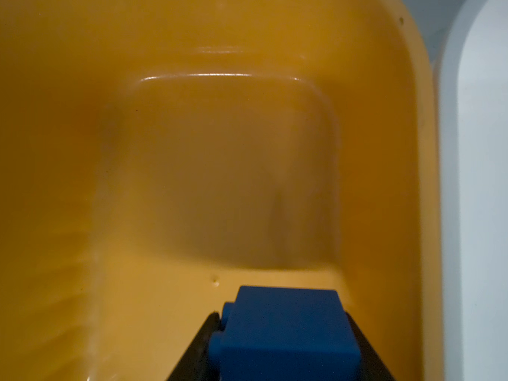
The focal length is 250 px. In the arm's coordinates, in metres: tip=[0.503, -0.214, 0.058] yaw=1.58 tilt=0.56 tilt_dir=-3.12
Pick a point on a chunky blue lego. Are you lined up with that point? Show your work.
Chunky blue lego: pixel (285, 337)
Spot straight below the gripper: (275, 322)
Gap right in the image ≈ 0.003 m
Gap up in the image ≈ 0.008 m (measured parallel to the ground, though from here the point appears below the landing spot)
Image right, in the arm's axes = (cos(yaw), sin(yaw)) = (cos(1.58), sin(1.58)) = (-0.009, 1.000)
Image up, in the arm's axes = (-sin(yaw), cos(yaw)) = (-1.000, -0.009)
Move = gap right × image right + gap up × image up = 0.003 × (-0.009, 1.000) + 0.008 × (-1.000, -0.009) = (-0.008, 0.003) m
Target = tip + move = (0.503, -0.214) + (-0.008, 0.003) = (0.495, -0.211) m
Distance to move = √((-0.008)² + 0.003²) = 0.009 m
Lined up (within 0.02 m)? 0.009 < 0.02, so yes
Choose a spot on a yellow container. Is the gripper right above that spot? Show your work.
Yellow container: pixel (6, 89)
Spot straight below the gripper: (275, 322)
Gap right in the image ≈ -0.107 m
Gap up in the image ≈ 0.085 m
Image right, in the arm's axes = (cos(yaw), sin(yaw)) = (cos(1.58), sin(1.58)) = (-0.009, 1.000)
Image up, in the arm's axes = (-sin(yaw), cos(yaw)) = (-1.000, -0.009)
Move = gap right × image right + gap up × image up = -0.107 × (-0.009, 1.000) + 0.085 × (-1.000, -0.009) = (-0.084, -0.108) m
Target = tip + move = (0.503, -0.214) + (-0.084, -0.108) = (0.419, -0.322) m
Distance to move = √((-0.084)² + (-0.108)²) = 0.137 m
Lined up (within 0.02 m)? 0.137 ≥ 0.02, so no
